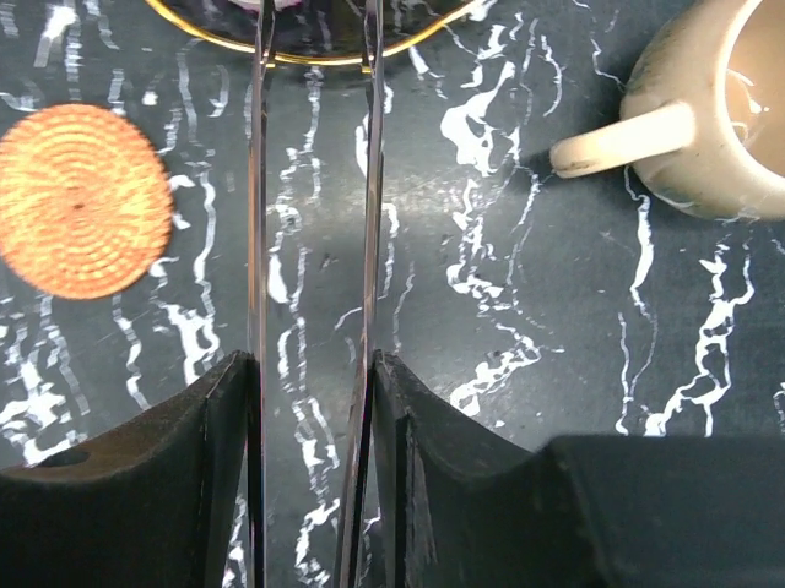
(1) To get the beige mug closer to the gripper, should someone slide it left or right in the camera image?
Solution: left
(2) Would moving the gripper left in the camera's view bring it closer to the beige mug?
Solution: no
